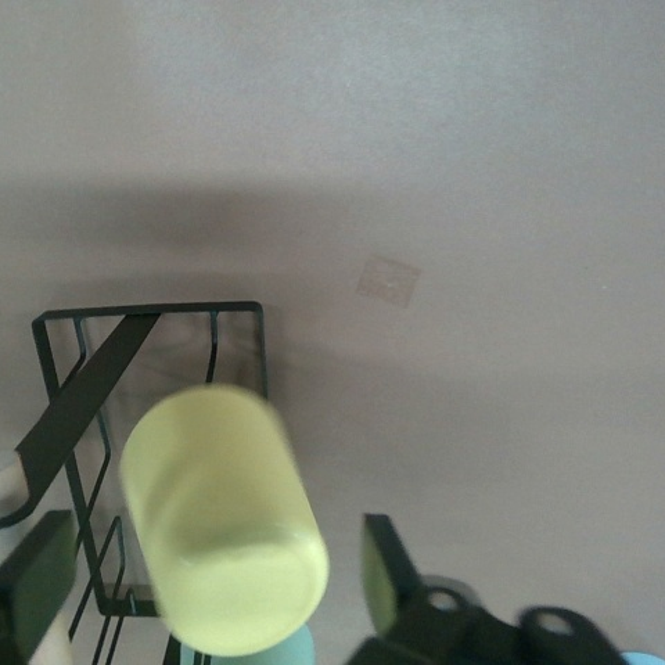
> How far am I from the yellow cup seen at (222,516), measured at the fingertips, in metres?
~0.006 metres
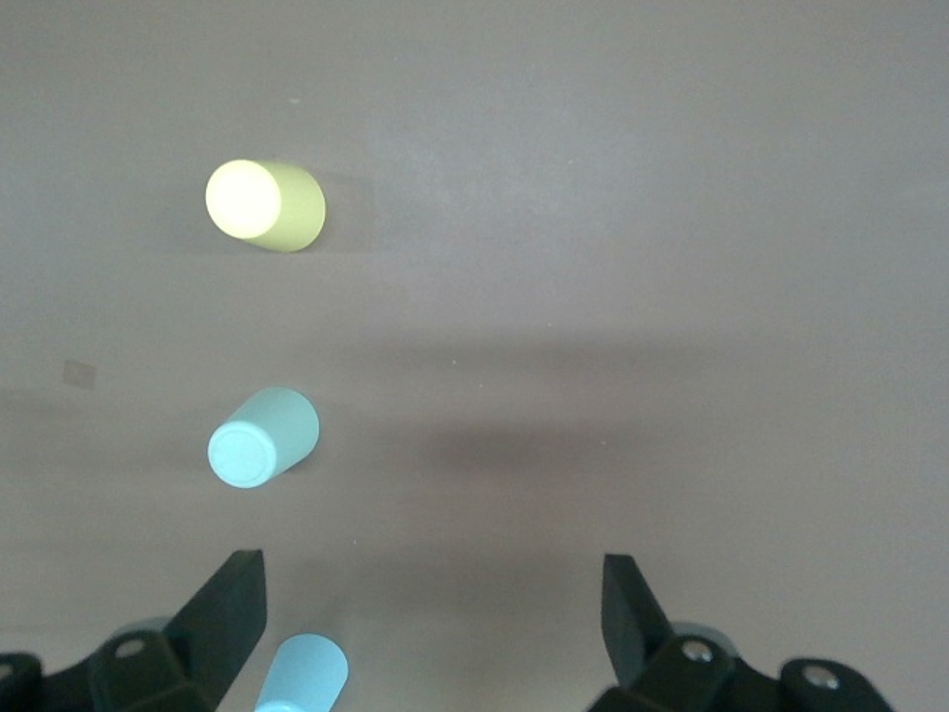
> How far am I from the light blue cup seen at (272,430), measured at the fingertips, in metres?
~0.332 metres
